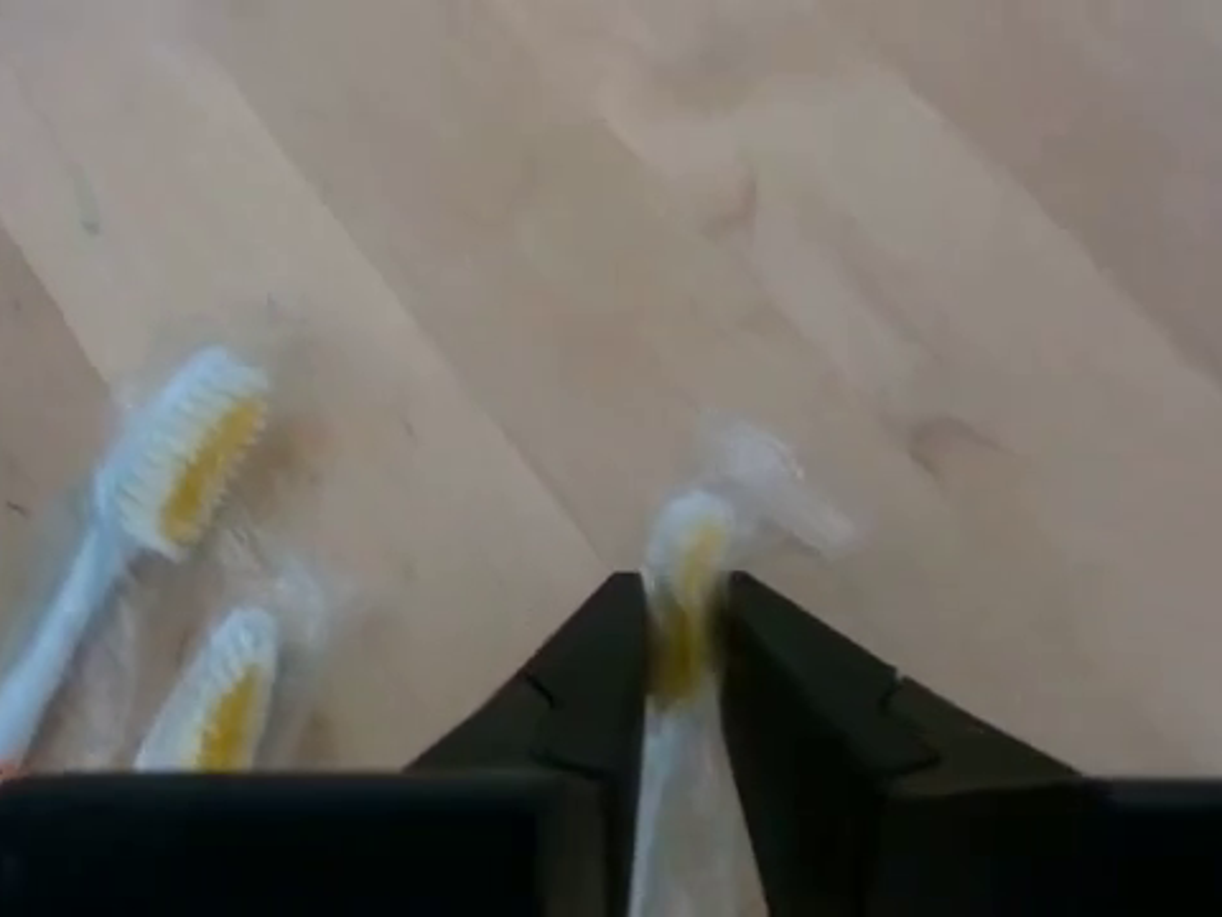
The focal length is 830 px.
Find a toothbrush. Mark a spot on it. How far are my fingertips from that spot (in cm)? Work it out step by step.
Where the fingertips would meet: pixel (676, 604), depth: about 10.9 cm
Toothbrush: pixel (204, 734), depth: about 11.1 cm
Ahead = object depth - fingertip depth = 11.1 - 10.9 = 0.2 cm
Right of the fingertips: about -6.3 cm
Down from the fingertips: about 1.8 cm
Distance = sqrt(ahead^2 + right^2 + down^2) = sqrt(0.2^2 + (-6.3)^2 + 1.8^2) = 6.6 cm
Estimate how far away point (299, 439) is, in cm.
13.0
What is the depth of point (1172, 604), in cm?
12.0
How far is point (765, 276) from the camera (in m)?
0.135
